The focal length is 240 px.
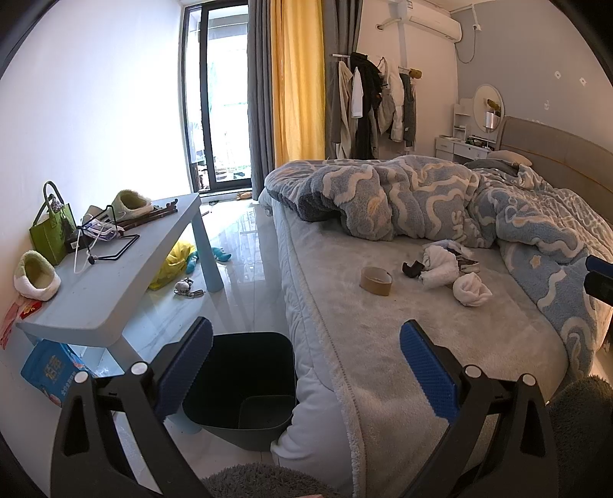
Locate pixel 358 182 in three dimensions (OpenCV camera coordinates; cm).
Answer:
(10.6, -14.2, 44.5)

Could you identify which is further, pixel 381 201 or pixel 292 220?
pixel 292 220

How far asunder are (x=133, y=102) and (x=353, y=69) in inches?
66.10

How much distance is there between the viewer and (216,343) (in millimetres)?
477

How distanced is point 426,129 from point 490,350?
2619mm

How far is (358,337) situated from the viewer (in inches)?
10.80

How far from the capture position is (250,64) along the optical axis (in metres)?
1.441

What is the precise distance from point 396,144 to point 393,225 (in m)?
1.993

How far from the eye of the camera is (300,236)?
1.805ft

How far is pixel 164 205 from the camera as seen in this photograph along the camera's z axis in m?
0.749

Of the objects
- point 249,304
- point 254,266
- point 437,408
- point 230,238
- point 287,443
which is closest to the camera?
point 437,408

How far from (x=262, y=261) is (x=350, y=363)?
1.055 metres

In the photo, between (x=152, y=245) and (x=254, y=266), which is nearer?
(x=152, y=245)

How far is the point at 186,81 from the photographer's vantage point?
166.3 centimetres

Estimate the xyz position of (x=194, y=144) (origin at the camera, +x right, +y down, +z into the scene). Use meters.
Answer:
(-1.127, -1.124, 2.041)

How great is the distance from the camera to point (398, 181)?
498mm

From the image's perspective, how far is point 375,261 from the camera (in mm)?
423

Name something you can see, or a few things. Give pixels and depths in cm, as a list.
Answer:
- dark bin (245, 387): 57.0 cm
